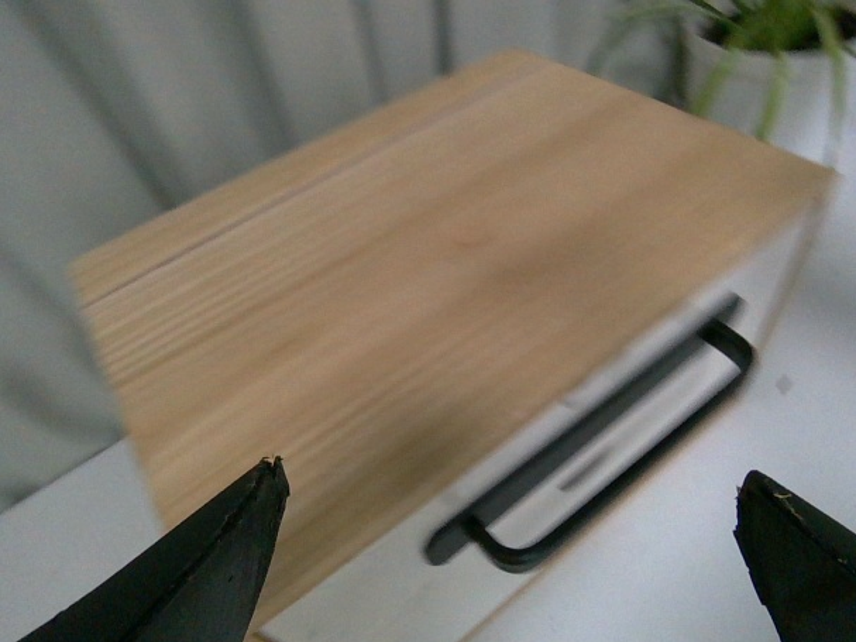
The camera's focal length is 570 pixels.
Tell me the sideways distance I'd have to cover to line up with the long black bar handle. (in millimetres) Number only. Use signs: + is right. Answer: +17
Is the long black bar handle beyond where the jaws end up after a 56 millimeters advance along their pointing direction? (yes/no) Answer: Yes.
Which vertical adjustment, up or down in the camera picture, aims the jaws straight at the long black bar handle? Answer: down
